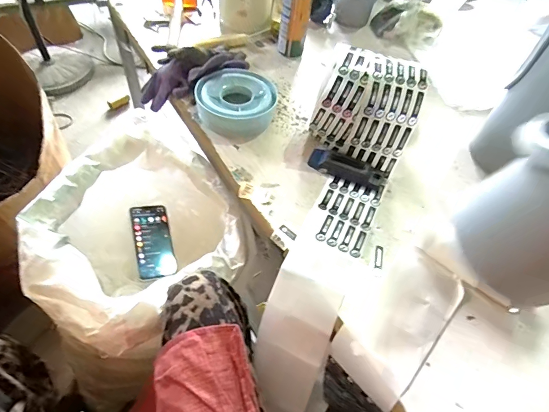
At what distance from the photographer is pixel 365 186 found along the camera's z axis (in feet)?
2.057

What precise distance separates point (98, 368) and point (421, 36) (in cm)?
105.9

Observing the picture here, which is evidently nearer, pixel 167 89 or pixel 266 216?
pixel 266 216

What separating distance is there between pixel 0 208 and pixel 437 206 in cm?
79.5

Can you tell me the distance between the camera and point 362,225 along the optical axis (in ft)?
1.895

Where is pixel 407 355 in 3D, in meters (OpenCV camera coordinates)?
(0.167, 0.189, 0.457)

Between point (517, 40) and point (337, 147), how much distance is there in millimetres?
621

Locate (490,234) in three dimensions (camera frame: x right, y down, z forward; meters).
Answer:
(0.246, 0.032, 0.417)

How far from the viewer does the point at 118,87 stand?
1.571 metres

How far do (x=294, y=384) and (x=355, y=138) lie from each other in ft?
1.340

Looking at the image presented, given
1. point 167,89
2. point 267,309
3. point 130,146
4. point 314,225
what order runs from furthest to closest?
point 167,89, point 130,146, point 314,225, point 267,309

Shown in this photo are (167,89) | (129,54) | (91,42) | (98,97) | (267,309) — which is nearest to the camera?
(267,309)

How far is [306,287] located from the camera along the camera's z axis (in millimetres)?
506

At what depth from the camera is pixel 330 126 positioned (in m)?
0.617

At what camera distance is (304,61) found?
0.859 m

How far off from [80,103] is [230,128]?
1.220 meters

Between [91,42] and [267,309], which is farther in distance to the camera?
[91,42]

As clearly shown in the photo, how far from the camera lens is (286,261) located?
52.6 cm

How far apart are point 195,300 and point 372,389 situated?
10.11 inches

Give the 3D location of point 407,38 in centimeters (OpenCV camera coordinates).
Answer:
(33.1, -41.7, 90.0)

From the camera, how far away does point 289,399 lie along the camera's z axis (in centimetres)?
54.0

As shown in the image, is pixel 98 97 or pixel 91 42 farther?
pixel 91 42

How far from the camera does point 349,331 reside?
1.555 ft
